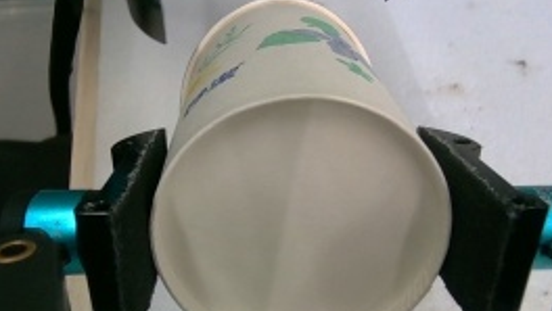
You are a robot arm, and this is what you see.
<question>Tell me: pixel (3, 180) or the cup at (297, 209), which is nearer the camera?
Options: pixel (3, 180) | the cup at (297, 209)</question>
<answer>the cup at (297, 209)</answer>
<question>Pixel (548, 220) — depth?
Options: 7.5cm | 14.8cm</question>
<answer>7.5cm</answer>
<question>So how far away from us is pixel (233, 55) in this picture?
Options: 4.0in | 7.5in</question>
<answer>4.0in</answer>
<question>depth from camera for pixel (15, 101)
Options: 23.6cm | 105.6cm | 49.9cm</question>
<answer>105.6cm</answer>
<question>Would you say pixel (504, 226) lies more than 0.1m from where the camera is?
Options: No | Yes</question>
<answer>No</answer>
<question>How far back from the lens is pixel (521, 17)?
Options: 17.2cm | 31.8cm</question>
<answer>31.8cm</answer>
